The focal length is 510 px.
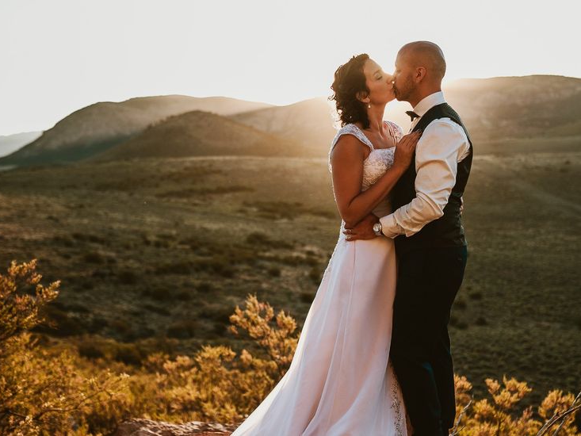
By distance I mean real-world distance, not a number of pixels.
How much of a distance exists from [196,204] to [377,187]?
3979 cm

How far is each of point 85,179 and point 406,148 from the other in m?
60.1

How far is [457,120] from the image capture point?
3049 millimetres

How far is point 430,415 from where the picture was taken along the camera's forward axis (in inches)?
123

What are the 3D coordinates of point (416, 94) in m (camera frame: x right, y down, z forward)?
(0.81, -0.79, 3.21)

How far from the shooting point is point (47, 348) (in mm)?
11082

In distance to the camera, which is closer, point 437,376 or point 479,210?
point 437,376

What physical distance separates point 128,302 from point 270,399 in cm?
1354

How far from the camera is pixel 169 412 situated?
626 centimetres

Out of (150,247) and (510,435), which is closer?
(510,435)

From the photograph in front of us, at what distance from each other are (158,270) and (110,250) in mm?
3427

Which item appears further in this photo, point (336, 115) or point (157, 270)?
point (157, 270)

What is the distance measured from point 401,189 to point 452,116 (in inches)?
21.5

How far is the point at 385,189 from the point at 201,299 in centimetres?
1498

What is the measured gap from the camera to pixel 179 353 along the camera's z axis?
12.7 metres

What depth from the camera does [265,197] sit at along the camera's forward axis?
159 ft

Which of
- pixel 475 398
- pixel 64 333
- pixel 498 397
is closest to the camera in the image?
pixel 498 397

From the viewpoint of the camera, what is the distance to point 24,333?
539 centimetres

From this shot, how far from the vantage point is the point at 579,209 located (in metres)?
38.8

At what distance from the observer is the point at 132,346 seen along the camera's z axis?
39.9 feet

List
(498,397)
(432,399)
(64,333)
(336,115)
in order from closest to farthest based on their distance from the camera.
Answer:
(432,399) → (336,115) → (498,397) → (64,333)

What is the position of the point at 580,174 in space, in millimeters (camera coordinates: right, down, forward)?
(29060, -4412, 49429)

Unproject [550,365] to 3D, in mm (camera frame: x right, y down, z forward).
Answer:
(6487, 3688, 12346)
